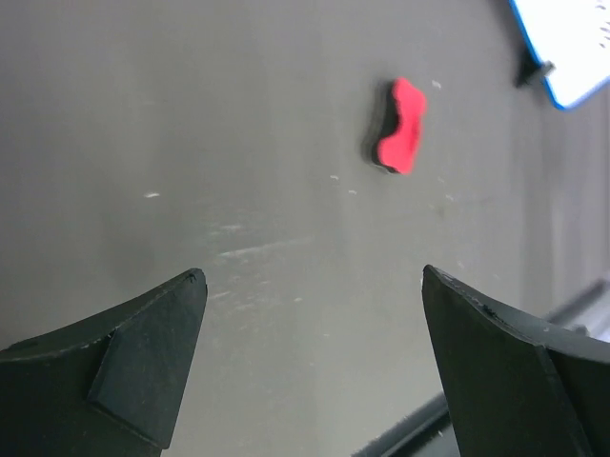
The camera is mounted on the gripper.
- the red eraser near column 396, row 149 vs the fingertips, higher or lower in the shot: higher
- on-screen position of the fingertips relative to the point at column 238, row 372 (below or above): above
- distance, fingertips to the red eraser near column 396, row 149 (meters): 0.172
